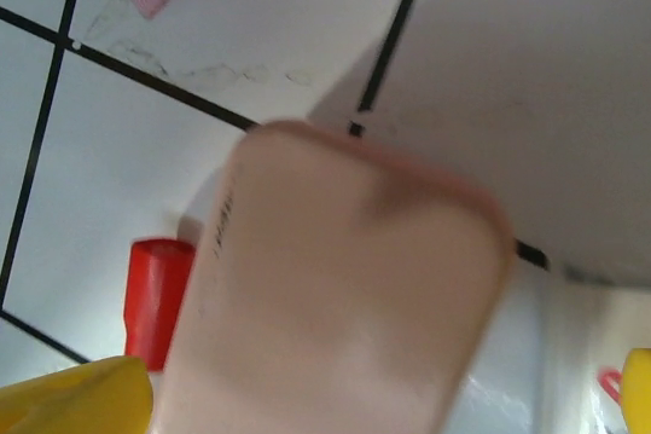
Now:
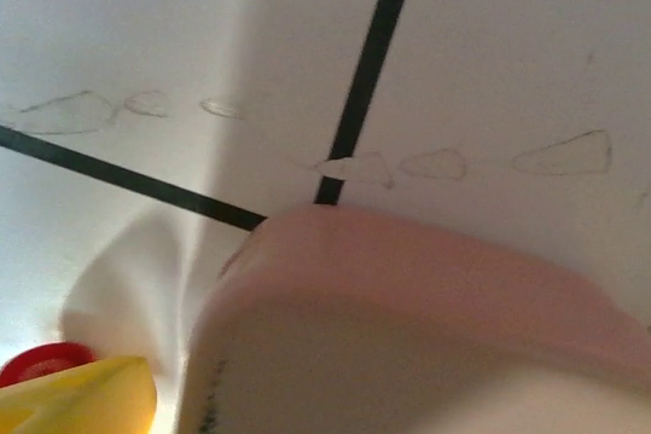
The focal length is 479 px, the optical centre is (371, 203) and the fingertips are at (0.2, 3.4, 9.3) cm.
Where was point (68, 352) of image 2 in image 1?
[179, 245]
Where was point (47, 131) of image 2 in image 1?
[195, 87]
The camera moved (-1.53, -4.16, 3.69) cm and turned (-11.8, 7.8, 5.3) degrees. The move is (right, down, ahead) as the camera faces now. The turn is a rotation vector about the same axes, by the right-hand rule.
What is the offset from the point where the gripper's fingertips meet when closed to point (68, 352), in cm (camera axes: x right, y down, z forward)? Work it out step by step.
Same point in image 1: (179, 245)
Lens distortion: small
Without the rotation = (179, 245) rotated by (11.8, -7.8, -5.3) degrees = (99, 167)
Parallax in y = 167 - 352 = -185 px
Pixels from centre = 167 - 203 = -36 px
Depth = (focal length × move down - pixels from centre × move ahead) / parallax = (479 × (-4.16) - (-36) × 3.69) / (-185) = (-1992.64 - (-132.84)) / (-185) = -1859.8 / (-185) = 10.1 cm
Right of the camera = (x - centre x) × depth / focal length = (68 - 371) × 10.1 / 479 = -6.4 cm
Down from the camera = (y - centre y) × depth / focal length = (352 - 203) × 10.1 / 479 = 3.1 cm
From the fingertips = (right, down, depth) - fingertips = (-6.4, 3.1, 10.1) - (0.2, 3.4, 9.3) = (-6.6, -0.3, 0.8) cm
Between the fingers? no
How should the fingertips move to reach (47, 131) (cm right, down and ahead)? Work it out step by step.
Same point in image 1: (195, 87)
Lens distortion: small
Without the rotation = (195, 87) rotated by (11.8, -7.8, -5.3) degrees = (83, -14)
Parallax in y = -14 - 131 = -145 px
Pixels from centre = -14 - 203 = -217 px
Depth = (focal length × move down - pixels from centre × move ahead) / parallax = (479 × (-4.16) - (-217) × 3.69) / (-145) = (-1992.64 - (-800.73)) / (-145) = -1191.91 / (-145) = 8.2 cm
Right of the camera = (x - centre x) × depth / focal length = (47 - 371) × 8.2 / 479 = -5.5 cm
Down from the camera = (y - centre y) × depth / focal length = (131 - 203) × 8.2 / 479 = -1.2 cm
From the fingertips = (right, down, depth) - fingertips = (-5.5, -1.2, 8.2) - (0.2, 3.4, 9.3) = (-5.7, -4.6, -1.1) cm
Between the fingers? no
